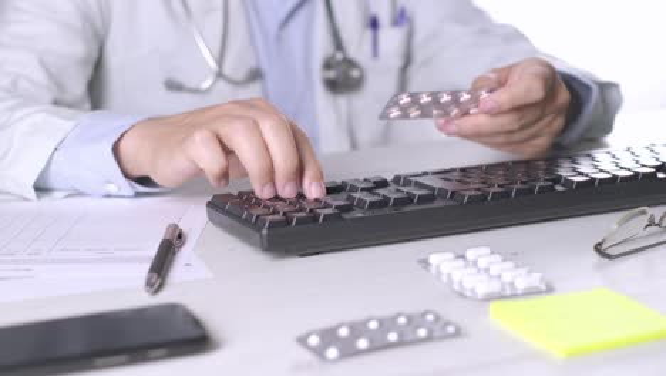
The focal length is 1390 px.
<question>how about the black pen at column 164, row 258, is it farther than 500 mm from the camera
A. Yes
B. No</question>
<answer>A</answer>
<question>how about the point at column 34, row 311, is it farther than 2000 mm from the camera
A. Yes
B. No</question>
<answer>B</answer>
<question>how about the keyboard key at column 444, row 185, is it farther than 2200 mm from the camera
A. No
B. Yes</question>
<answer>A</answer>
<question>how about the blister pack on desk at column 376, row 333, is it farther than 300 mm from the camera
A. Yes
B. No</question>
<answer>A</answer>
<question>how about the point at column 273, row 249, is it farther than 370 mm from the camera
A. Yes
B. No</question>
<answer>A</answer>
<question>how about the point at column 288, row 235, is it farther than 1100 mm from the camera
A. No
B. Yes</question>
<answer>A</answer>
